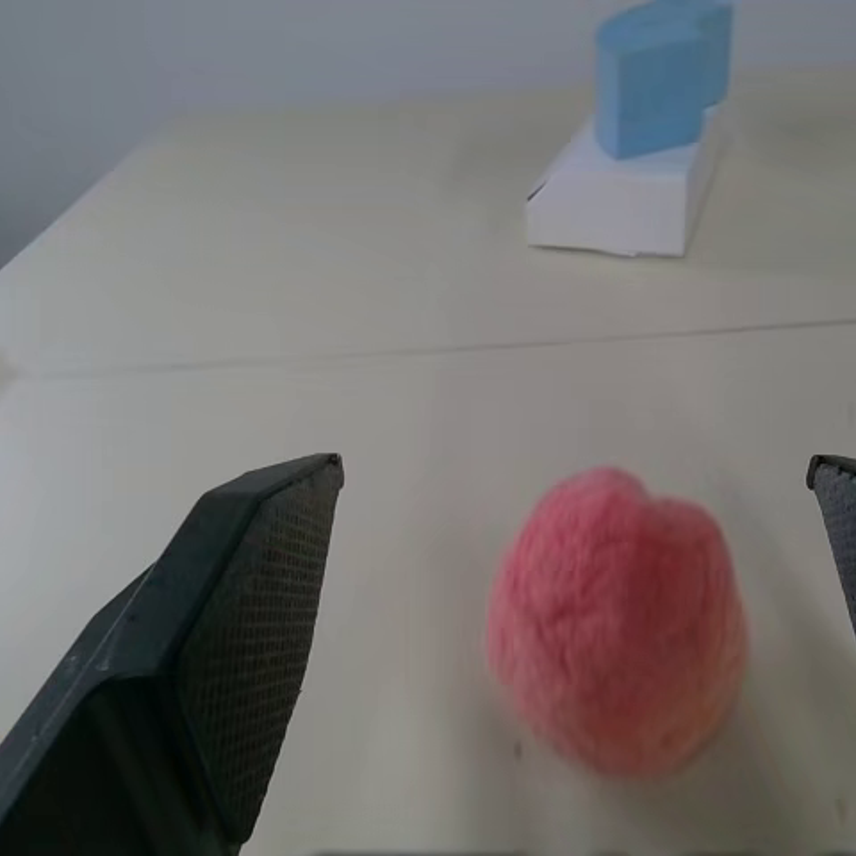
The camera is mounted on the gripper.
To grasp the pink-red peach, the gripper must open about 2.2 inches.
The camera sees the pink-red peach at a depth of 5.3 inches.
